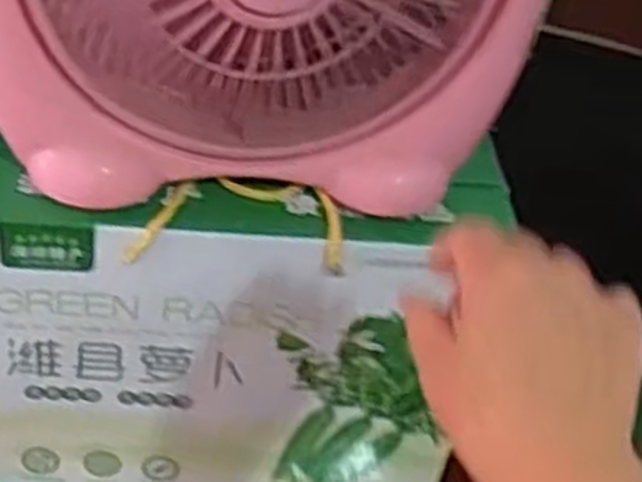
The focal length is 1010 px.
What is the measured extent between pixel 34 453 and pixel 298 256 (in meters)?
0.265

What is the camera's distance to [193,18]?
53.1 centimetres

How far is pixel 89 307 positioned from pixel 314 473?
22.2cm

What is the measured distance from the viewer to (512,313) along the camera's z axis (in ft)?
1.217

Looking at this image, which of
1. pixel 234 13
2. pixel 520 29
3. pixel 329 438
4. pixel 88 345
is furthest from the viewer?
pixel 329 438

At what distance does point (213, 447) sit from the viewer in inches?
28.60

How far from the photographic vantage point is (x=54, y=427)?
0.704m

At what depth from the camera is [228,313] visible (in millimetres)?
642

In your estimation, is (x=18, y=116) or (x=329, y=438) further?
(x=329, y=438)

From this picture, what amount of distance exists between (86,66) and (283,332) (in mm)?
213

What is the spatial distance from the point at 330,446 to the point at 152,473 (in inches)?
5.30

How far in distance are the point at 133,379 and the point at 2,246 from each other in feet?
0.458

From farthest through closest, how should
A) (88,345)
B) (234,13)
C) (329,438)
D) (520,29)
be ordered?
(329,438), (88,345), (520,29), (234,13)

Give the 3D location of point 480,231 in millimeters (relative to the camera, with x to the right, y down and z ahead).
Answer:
(63, -4, 403)

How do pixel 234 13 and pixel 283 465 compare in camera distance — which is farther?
pixel 283 465

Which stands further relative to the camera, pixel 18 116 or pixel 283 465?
pixel 283 465

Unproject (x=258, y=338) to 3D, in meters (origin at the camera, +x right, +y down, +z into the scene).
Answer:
(-0.041, 0.063, 0.657)

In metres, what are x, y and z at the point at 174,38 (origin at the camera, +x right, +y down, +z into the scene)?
(-0.079, -0.109, 0.537)

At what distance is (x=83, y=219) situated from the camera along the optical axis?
595 mm

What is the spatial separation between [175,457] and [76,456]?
0.072 meters

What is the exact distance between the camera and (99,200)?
597mm

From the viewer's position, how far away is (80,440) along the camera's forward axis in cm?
71.5

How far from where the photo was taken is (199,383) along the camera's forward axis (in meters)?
0.681
